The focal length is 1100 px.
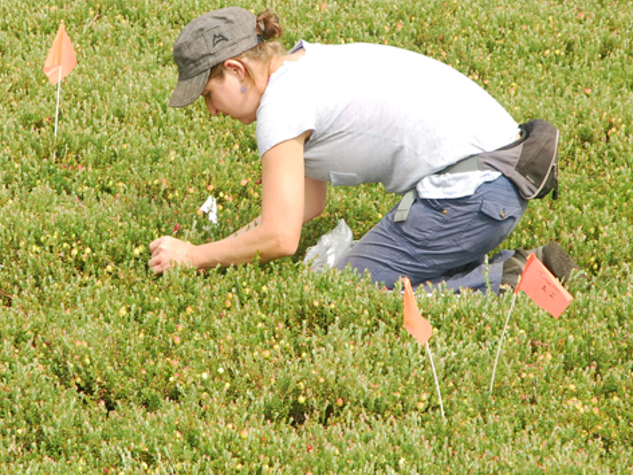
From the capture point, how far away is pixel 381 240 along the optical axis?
626cm

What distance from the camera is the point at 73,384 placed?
5.38 meters

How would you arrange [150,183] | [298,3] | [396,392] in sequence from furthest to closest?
1. [298,3]
2. [150,183]
3. [396,392]

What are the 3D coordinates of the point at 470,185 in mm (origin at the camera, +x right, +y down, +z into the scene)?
(829, -282, 5989)

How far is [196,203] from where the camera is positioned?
22.9 ft

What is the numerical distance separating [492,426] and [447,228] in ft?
4.12

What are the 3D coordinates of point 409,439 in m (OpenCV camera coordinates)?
(0.42, 0.91, 5.09)

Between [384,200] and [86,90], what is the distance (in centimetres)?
249

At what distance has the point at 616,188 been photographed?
7.26 m

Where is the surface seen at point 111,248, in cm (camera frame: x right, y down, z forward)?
(-119, 7, 638)

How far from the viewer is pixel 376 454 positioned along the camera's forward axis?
5021 millimetres

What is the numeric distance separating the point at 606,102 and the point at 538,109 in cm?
54

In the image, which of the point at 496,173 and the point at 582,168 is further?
the point at 582,168

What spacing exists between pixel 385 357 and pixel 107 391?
139 cm

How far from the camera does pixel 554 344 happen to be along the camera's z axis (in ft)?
18.9

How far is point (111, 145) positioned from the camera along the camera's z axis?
7446 mm

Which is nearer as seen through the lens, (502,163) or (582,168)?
(502,163)

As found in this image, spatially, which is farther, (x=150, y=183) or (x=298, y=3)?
(x=298, y=3)

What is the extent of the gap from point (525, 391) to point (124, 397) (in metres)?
1.96

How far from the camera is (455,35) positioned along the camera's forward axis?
9.24 m

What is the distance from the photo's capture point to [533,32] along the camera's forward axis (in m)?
9.25

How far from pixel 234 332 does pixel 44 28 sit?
439cm

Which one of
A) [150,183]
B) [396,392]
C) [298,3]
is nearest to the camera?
[396,392]
